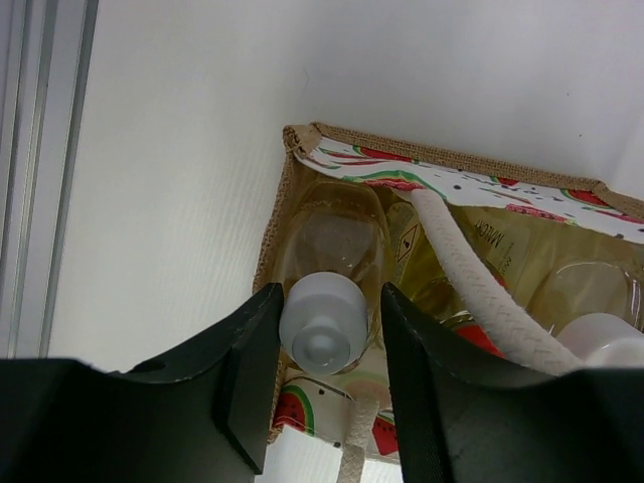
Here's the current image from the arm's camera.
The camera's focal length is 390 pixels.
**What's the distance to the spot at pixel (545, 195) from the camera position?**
25.2 centimeters.

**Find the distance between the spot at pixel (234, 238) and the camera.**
31.4 centimeters.

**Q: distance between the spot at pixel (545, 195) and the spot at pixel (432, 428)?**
22.2 centimeters.

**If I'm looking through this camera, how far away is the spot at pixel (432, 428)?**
7.8 centimeters.

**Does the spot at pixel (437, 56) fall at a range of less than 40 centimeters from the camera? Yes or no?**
Yes.

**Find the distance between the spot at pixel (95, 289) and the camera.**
33.2 centimeters.

